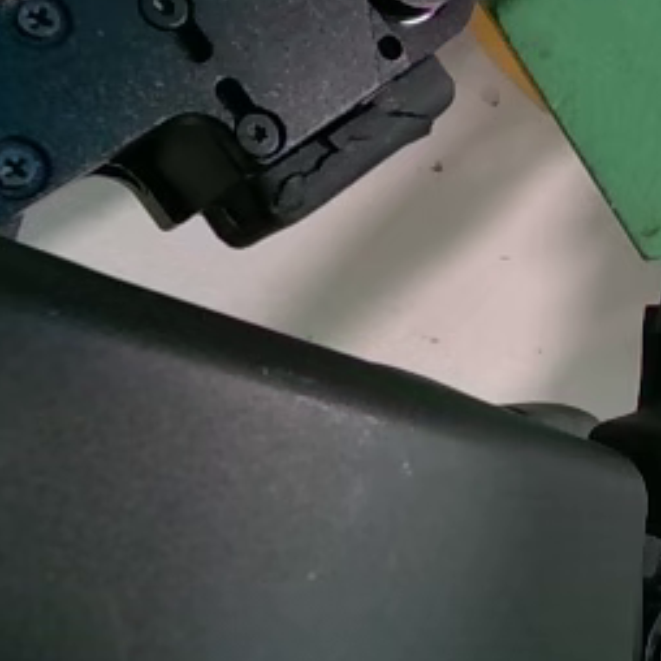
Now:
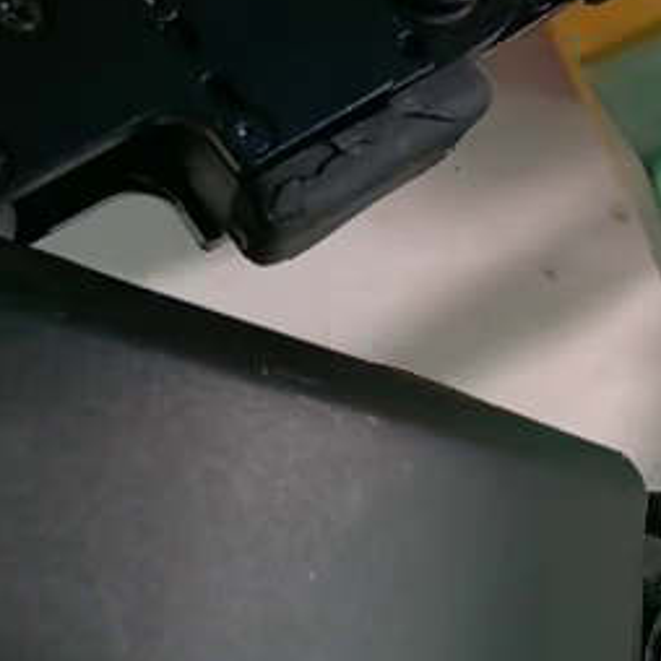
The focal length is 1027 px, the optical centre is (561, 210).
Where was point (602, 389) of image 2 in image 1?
[507, 281]
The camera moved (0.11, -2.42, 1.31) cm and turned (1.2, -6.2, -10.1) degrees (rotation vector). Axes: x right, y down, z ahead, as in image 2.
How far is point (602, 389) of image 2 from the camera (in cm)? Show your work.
In image 1: (507, 281)
Lens distortion: small
Without the rotation = (507, 281) rotated by (-1.2, 6.2, 10.1) degrees = (604, 302)
Parallax in y = 302 − 389 = -87 px
Pixels from centre = 302 − 210 = 92 px
Depth = (focal length × move down − pixels from centre × move ahead) ÷ parallax = (1027 × (-2.42) − 92 × 1.31) ÷ (-87) = (-2485.34 − 120.52) ÷ (-87) = -2605.86 ÷ (-87) = 30.0 cm
